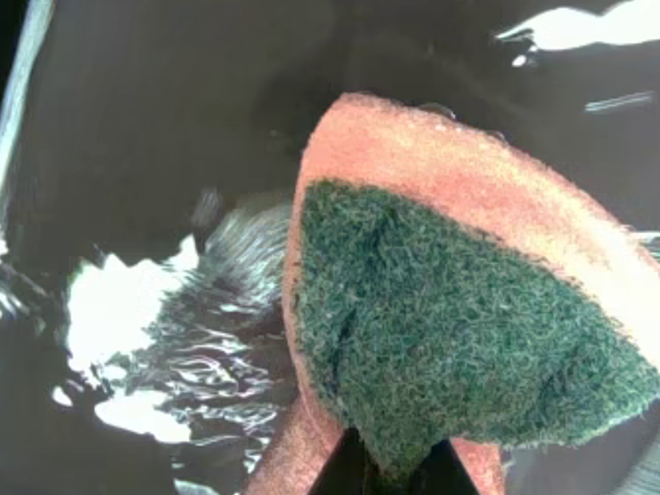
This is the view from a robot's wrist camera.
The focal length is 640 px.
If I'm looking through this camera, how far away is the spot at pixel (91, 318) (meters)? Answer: The spot at pixel (91, 318) sits about 0.157 m away.
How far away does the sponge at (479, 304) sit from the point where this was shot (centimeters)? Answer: That's 8.4 cm.
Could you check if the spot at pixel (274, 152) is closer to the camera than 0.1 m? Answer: No.
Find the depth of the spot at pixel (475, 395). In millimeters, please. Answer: Depth: 86 mm.
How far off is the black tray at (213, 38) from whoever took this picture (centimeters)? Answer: It's 13.5 cm away.
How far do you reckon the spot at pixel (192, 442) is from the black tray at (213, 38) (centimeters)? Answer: 9.8 cm
